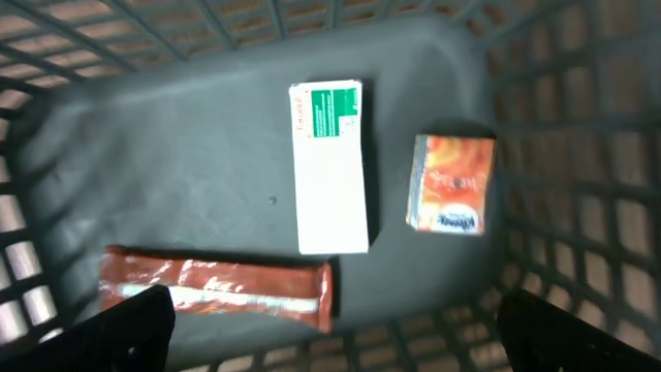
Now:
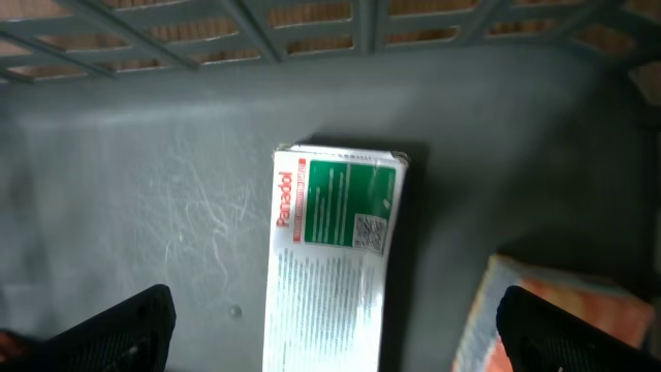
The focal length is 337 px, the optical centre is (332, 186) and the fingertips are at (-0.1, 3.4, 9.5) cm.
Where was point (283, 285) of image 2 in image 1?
[305, 164]
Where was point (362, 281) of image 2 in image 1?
[348, 153]
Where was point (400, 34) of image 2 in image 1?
[348, 16]
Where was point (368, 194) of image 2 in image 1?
[344, 104]
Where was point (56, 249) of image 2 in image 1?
[148, 180]
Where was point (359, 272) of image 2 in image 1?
[346, 148]
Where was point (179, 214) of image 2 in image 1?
[229, 144]
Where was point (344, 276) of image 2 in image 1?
[338, 152]
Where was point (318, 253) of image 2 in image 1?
[322, 142]
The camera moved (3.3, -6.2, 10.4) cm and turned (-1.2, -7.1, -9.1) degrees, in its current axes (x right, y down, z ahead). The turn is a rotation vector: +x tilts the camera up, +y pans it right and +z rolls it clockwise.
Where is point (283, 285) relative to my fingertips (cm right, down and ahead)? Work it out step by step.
Match in image 1: (305, 164)
Lens distortion: small
Corrected for the turn = (305, 164) rotated by (1.2, 7.1, 9.1) degrees = (351, 156)
Disparity in y = 156 - 285 = -129 px
Pixels from centre = 156 - 186 = -30 px
Depth = (focal length · move down - pixels from centre · move ahead) / disparity = (337 · (-6.2) - (-30) · 10.4) / (-129) = (-2089.4 - (-312)) / (-129) = -1777.4 / (-129) = 13.8 cm
Right of the camera = (x - centre x) · depth / focal length = (283 - 332) · 13.8 / 337 = -2.0 cm
Down from the camera = (y - centre y) · depth / focal length = (285 - 186) · 13.8 / 337 = 4.1 cm
From the fingertips = (right, down, depth) - fingertips = (-2.0, 4.1, 13.8) - (-0.1, 3.4, 9.5) = (-1.9, 0.7, 4.3) cm
Between the fingers? no
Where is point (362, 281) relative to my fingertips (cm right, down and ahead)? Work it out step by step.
Match in image 1: (348, 153)
Lens distortion: small
Corrected for the turn = (348, 153) rotated by (1.2, 7.1, 9.1) degrees = (396, 152)
Disparity in y = 152 - 281 = -129 px
Pixels from centre = 152 - 186 = -34 px
Depth = (focal length · move down - pixels from centre · move ahead) / disparity = (337 · (-6.2) - (-34) · 10.4) / (-129) = (-2089.4 - (-353.6)) / (-129) = -1735.8 / (-129) = 13.5 cm
Right of the camera = (x - centre x) · depth / focal length = (362 - 332) · 13.5 / 337 = 1.2 cm
Down from the camera = (y - centre y) · depth / focal length = (281 - 186) · 13.5 / 337 = 3.8 cm
From the fingertips = (right, down, depth) - fingertips = (1.2, 3.8, 13.5) - (-0.1, 3.4, 9.5) = (1.3, 0.4, 4.0) cm
Between the fingers? no
